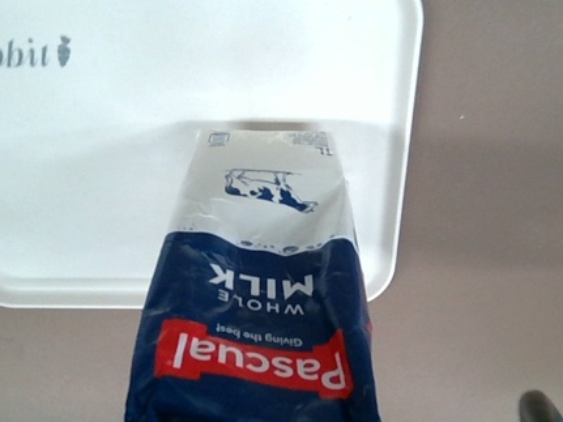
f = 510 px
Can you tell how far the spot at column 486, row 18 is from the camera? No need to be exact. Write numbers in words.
twenty-seven centimetres
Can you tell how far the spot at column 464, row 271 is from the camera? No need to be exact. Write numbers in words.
thirty-five centimetres
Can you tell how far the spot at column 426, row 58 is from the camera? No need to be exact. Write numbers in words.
twenty-eight centimetres
